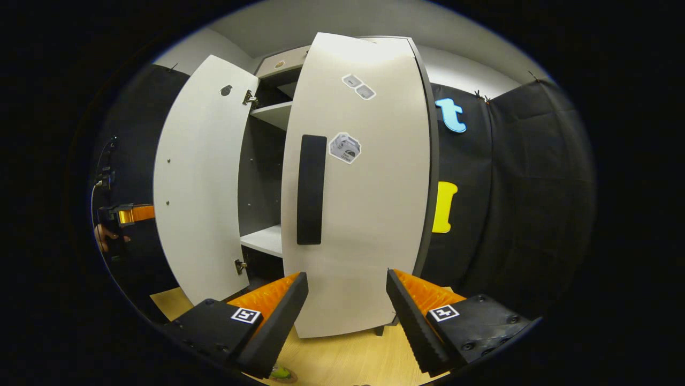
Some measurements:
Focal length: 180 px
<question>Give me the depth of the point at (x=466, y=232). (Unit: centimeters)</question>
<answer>77.1</answer>
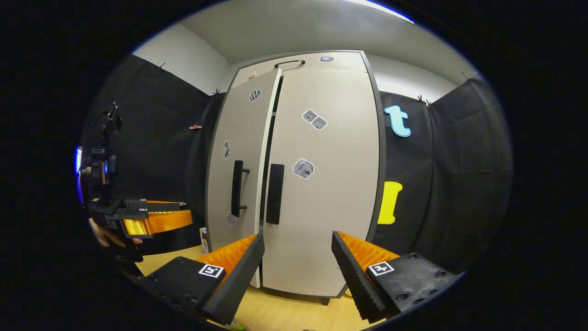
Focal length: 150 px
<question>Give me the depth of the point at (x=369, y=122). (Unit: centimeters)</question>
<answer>25.7</answer>
